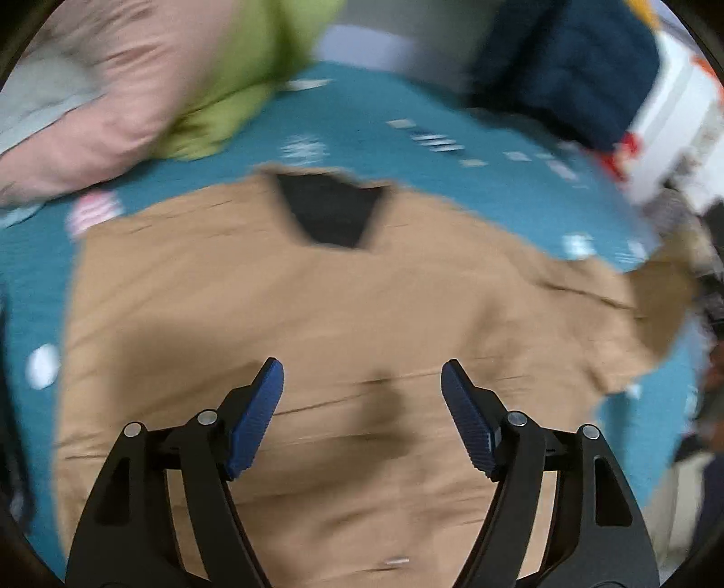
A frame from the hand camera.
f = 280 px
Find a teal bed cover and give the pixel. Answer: (407, 149)
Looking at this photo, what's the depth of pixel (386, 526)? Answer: Around 11.6 centimeters.
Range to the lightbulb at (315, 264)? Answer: Can't see any lightbulb.
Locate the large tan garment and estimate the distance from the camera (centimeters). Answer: (343, 316), 19.0 centimeters
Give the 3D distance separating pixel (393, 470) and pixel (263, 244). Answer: Around 18.0 centimeters.
